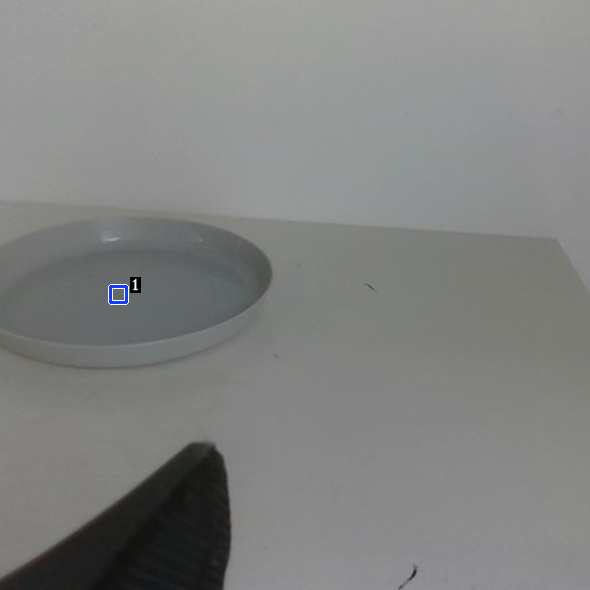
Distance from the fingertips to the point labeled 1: 426 mm.
